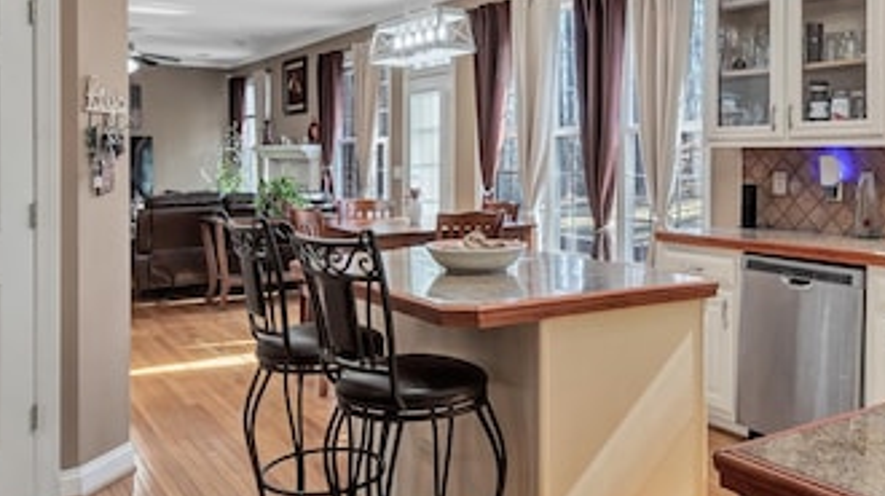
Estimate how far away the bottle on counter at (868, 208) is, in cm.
406.6
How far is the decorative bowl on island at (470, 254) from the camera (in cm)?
275.8
